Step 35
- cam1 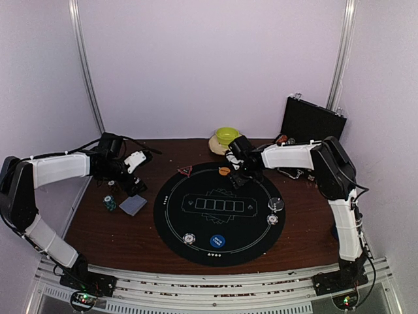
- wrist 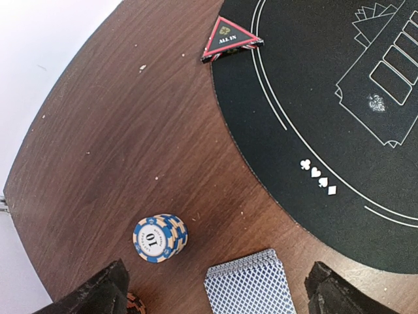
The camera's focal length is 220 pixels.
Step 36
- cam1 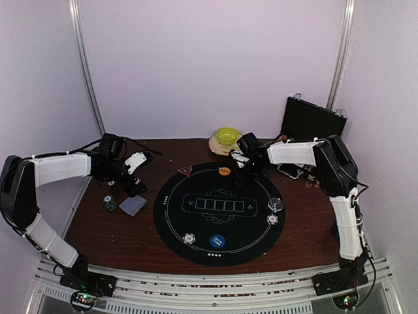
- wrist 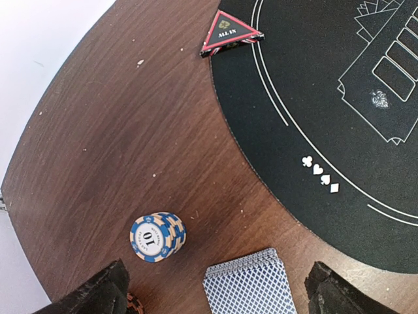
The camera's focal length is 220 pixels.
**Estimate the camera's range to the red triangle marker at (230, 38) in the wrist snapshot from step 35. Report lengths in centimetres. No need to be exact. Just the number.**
21

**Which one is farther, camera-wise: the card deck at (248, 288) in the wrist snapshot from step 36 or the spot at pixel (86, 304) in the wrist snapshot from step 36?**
card deck at (248, 288) in the wrist snapshot from step 36

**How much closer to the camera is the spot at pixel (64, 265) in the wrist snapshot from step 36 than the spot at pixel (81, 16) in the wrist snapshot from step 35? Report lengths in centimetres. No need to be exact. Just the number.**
5

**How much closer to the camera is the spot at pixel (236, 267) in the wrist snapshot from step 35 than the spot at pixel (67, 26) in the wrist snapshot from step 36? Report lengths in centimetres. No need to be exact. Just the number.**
10

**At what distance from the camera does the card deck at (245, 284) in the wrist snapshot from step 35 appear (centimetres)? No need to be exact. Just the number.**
16

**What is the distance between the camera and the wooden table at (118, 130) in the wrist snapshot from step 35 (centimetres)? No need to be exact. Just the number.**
24

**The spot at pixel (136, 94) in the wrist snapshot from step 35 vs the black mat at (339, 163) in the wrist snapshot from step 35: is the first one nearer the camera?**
no

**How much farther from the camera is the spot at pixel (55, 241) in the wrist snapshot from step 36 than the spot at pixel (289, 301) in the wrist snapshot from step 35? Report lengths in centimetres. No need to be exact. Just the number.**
9

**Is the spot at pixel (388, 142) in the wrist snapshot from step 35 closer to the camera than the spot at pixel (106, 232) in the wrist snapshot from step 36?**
yes

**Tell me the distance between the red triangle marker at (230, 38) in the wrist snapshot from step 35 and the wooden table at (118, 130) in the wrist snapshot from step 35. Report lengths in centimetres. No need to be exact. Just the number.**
16

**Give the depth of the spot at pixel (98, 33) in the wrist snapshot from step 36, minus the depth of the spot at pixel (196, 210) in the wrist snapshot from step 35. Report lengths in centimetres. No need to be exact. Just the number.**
8

